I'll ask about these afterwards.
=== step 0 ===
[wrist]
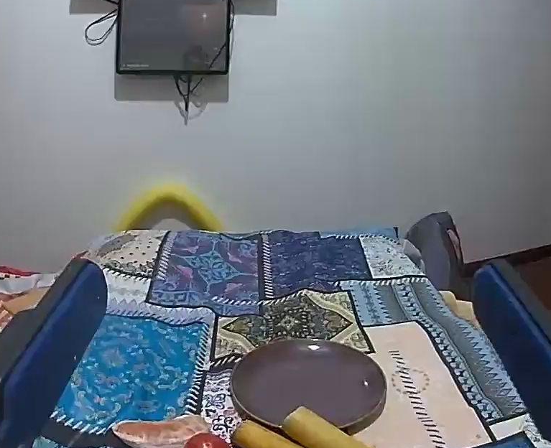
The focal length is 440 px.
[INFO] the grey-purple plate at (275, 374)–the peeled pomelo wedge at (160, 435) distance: 19 centimetres.
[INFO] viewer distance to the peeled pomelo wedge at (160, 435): 43 centimetres.
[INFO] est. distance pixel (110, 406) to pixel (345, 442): 27 centimetres.
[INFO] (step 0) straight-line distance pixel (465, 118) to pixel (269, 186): 93 centimetres.
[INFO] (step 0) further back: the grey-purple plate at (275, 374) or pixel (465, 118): Pixel (465, 118).
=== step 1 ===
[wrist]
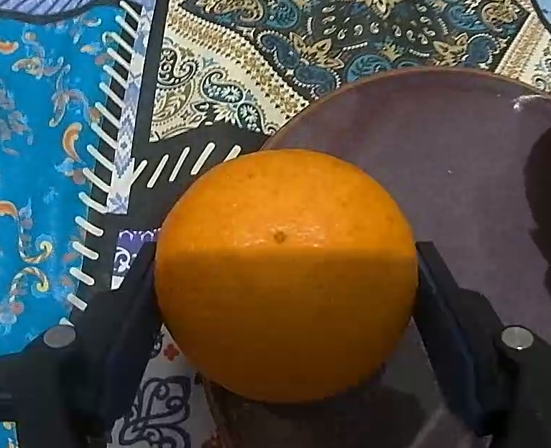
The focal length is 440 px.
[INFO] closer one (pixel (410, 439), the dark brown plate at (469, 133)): Pixel (410, 439).
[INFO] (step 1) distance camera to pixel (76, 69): 18 centimetres.
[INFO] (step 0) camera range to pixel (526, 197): 205 centimetres.
